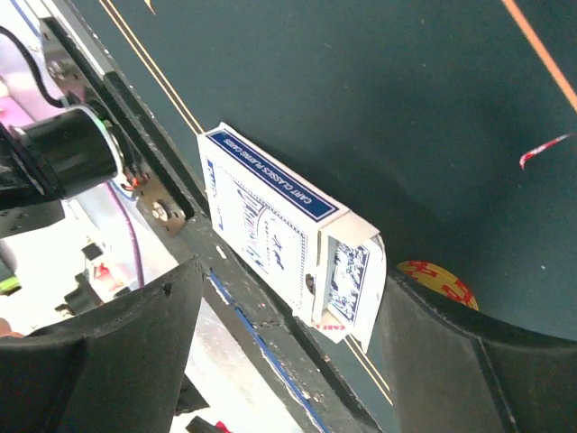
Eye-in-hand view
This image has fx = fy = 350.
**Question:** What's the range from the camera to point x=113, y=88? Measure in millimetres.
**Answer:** 268 millimetres

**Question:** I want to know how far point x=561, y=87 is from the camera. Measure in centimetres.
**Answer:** 8.5 centimetres

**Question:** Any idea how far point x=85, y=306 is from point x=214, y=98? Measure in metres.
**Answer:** 0.884 metres

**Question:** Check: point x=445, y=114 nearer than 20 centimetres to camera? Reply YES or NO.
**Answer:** YES

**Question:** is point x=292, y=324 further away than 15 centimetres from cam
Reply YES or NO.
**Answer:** YES

